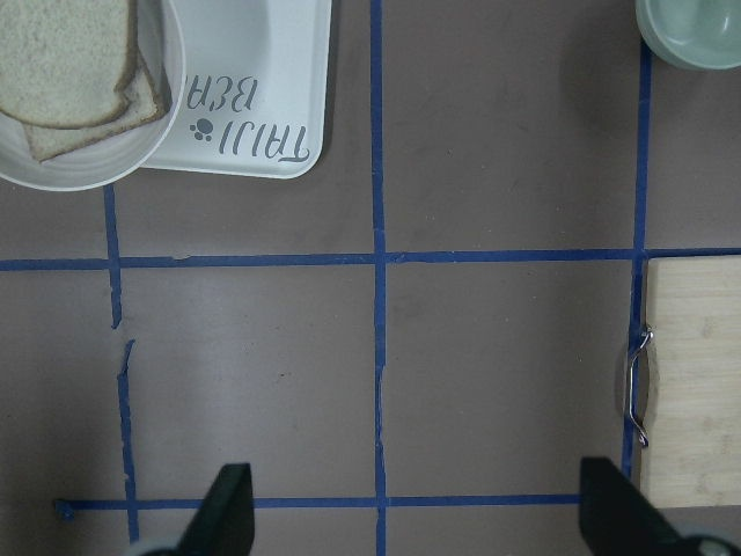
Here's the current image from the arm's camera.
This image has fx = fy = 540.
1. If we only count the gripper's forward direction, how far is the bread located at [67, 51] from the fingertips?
Estimated 26.6 cm.
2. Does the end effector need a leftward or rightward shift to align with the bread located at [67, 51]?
From what I can see, left.
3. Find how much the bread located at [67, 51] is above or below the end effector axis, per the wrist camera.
A correction of 20.0 cm up.
